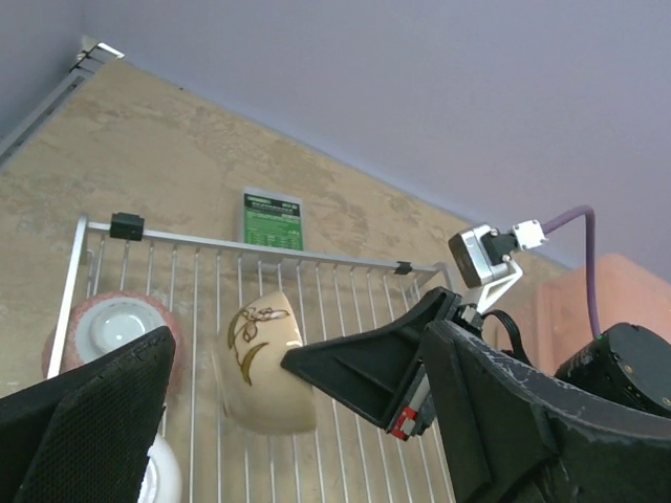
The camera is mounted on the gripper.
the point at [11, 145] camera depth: 52.7 centimetres.
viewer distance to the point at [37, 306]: 43.0 centimetres.
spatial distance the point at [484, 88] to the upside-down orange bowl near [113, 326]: 57.0 centimetres.
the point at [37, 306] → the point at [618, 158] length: 80.5 centimetres.
